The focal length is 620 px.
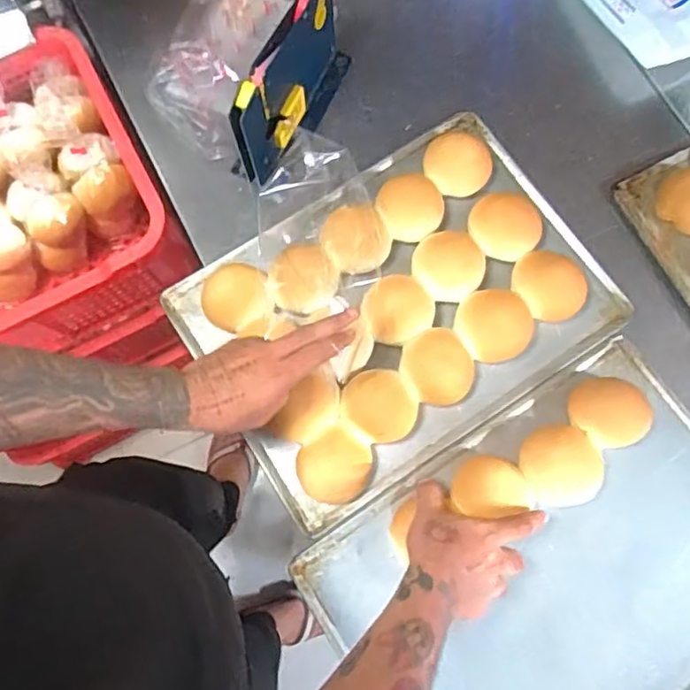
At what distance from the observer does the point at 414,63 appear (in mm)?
823

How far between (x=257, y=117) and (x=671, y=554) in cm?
63.8

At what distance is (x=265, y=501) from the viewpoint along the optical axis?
1.374 metres

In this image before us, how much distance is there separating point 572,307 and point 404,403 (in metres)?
0.227

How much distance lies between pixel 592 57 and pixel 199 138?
50.2 centimetres

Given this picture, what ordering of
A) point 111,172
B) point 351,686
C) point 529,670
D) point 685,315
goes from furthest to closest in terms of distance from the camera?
point 111,172
point 685,315
point 529,670
point 351,686

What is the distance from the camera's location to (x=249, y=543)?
53.12 inches

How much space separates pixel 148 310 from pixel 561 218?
589mm

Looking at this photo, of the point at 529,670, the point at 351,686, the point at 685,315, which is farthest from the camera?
the point at 685,315

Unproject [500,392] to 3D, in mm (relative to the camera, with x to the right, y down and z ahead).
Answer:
(174, 53, 698)

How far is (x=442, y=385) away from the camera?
67.6 centimetres

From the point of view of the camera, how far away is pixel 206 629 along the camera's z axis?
1.267ft

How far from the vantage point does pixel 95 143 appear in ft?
2.701

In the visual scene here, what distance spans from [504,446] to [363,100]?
472 mm

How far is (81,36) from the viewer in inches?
34.21

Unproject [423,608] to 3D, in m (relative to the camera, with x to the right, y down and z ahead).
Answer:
(0.059, 0.198, 0.468)

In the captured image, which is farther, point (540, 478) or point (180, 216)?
point (180, 216)

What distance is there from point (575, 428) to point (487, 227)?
0.247 m

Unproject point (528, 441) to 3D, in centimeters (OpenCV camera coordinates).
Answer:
(19.4, 10.2, 65.7)

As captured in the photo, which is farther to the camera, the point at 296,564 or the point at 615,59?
the point at 615,59

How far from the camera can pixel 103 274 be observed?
75.6 cm

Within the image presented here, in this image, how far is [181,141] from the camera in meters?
0.774
